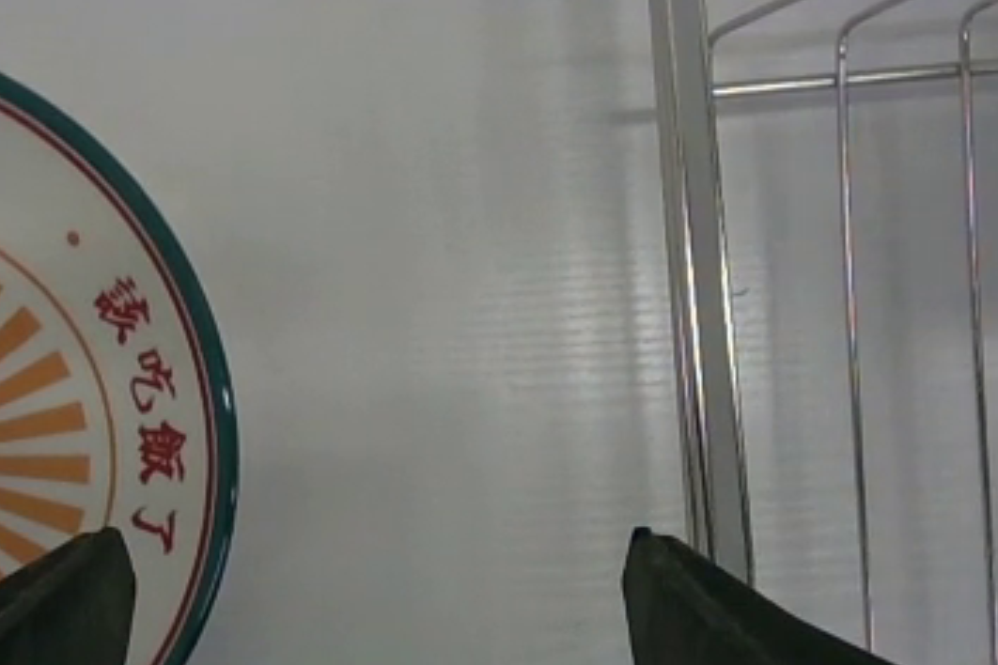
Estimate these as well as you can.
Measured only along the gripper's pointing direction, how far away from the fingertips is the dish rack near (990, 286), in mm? 125
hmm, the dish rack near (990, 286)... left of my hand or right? right
